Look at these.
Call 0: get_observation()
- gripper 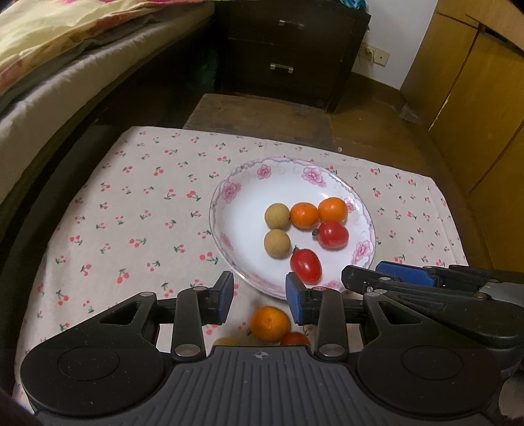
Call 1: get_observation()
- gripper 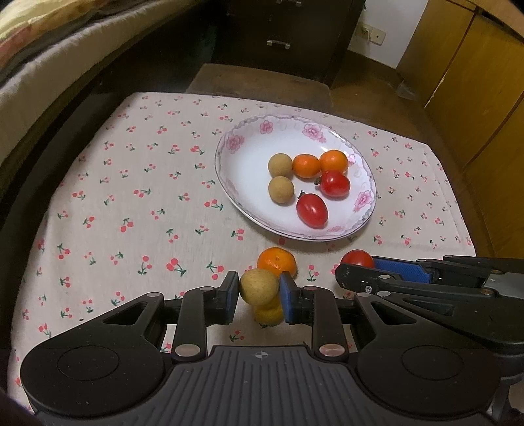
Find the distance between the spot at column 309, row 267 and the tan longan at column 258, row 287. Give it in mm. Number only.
104
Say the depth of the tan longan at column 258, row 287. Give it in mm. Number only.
145
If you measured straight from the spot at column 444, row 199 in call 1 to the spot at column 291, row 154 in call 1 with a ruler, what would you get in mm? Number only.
271
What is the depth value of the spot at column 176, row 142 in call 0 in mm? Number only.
344
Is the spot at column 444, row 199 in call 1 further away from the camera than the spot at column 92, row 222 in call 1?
yes
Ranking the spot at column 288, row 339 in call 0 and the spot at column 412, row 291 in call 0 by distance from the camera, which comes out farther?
spot at column 288, row 339 in call 0
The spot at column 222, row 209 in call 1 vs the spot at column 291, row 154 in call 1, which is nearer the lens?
spot at column 222, row 209 in call 1
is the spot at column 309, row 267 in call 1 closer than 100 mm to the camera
no
